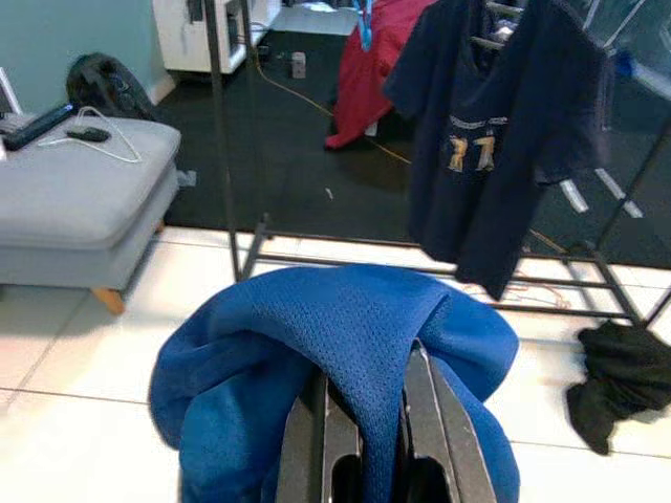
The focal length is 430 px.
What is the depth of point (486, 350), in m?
0.12
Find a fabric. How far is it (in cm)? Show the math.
Location: (627, 362)
Edge pixels: (606, 454), (633, 327)
Size in the image = √((633 − 606)² + (454 − 327)²) = 130 px
True size ≈ 29.0 cm
Depth = focal length × true size ÷ size in the image = 430 × 29.0 ÷ 130 = 95.9 cm
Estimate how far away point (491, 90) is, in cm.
65.8
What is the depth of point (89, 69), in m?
1.39
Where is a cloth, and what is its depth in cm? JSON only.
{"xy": [511, 125], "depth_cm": 66.0}
